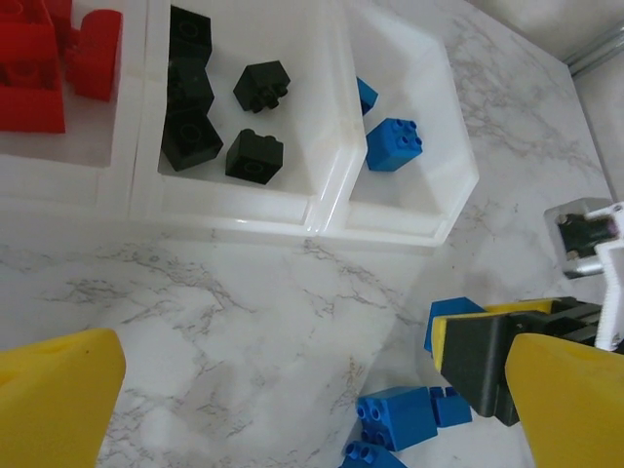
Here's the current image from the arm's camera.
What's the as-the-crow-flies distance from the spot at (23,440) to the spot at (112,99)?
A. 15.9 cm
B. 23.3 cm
B
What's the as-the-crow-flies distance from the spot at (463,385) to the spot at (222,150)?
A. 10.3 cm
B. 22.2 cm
B
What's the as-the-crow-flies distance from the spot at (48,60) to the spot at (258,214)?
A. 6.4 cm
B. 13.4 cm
B
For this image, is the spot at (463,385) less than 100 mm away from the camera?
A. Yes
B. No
B
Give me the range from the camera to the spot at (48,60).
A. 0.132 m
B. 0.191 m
B
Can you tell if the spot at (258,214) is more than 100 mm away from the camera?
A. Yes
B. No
A
